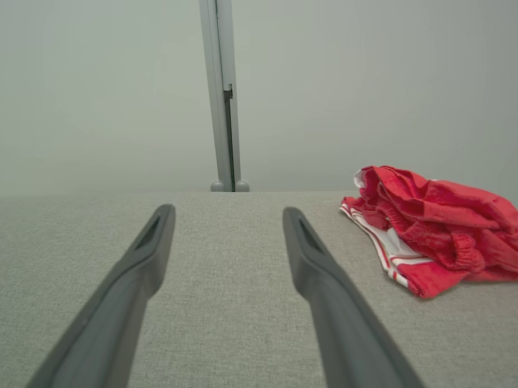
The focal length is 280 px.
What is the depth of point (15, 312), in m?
0.272
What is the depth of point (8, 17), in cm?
65.1
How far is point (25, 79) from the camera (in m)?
0.723
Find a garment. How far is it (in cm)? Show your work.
Pixel: (459, 225)
Edge pixels: (441, 291), (468, 187)
Size in pixels = sqrt((468 - 441)^2 + (291 - 187)^2) = 107 px
Actual size: about 10.6 cm
Distance from the camera = focal length * actual size / size in pixels = 280 * 10.6 / 107 = 27.7 cm
